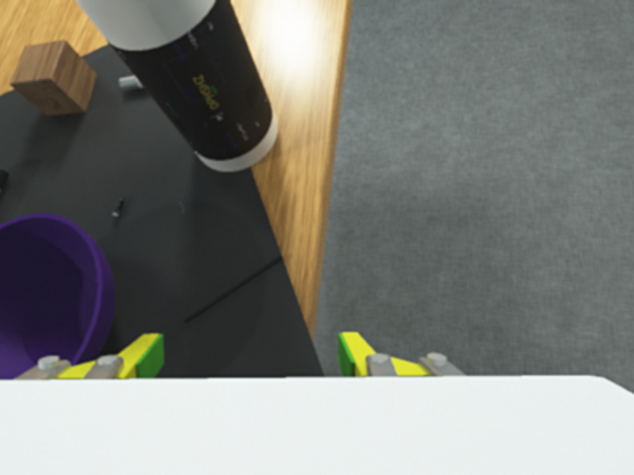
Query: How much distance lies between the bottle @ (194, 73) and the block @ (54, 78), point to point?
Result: 180 millimetres.
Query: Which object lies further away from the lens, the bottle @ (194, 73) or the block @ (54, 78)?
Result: The block.
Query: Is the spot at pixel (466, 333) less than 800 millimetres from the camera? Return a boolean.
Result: False
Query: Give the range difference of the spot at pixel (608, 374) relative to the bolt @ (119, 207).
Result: 734 millimetres.
